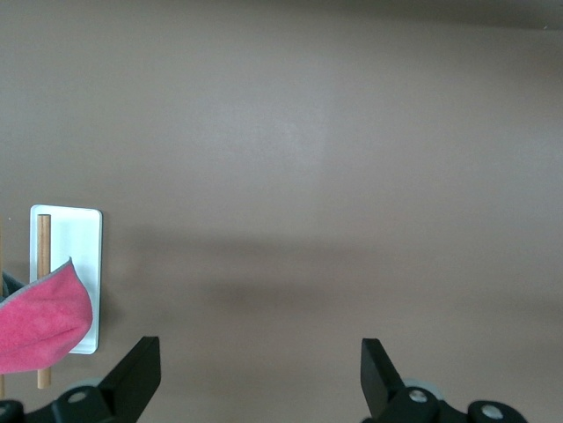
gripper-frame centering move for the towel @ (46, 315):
29.2 cm to the left / 8.7 cm down
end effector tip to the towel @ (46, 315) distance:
39.9 cm
